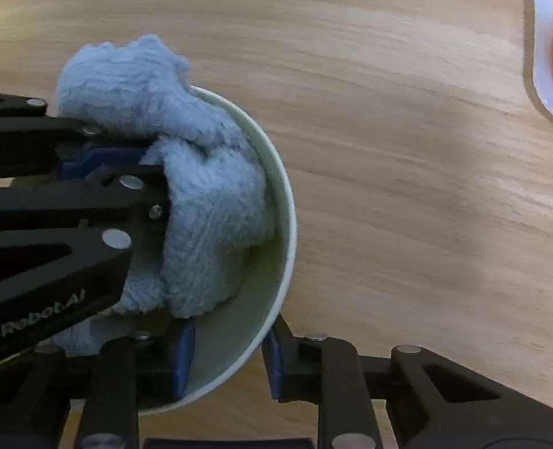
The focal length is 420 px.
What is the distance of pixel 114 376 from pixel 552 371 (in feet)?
0.578

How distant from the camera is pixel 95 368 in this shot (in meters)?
0.080

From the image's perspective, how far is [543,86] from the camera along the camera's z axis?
17.5 centimetres

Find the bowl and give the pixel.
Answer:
(275, 194)

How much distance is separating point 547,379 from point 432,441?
0.141 metres

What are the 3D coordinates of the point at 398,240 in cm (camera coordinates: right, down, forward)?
(5.4, 0.7, 18.2)

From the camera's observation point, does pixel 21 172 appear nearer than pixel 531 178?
Yes

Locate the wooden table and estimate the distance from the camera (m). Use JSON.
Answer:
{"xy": [401, 114], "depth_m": 0.199}

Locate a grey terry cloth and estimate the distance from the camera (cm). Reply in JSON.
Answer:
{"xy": [195, 182], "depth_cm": 12.1}

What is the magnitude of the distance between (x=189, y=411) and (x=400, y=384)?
12.3 cm

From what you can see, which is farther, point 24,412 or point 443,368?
point 443,368

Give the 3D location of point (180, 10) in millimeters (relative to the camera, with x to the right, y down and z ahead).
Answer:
(-61, -142, 250)

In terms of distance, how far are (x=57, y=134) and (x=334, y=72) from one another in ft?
0.486

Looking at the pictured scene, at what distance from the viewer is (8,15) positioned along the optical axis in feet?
0.992

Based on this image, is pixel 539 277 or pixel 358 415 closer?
pixel 358 415

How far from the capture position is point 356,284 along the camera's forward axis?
0.180m

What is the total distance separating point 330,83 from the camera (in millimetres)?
212

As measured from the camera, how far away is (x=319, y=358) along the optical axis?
0.325 ft

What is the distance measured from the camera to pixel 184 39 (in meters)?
0.241

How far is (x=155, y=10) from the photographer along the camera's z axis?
0.255 metres
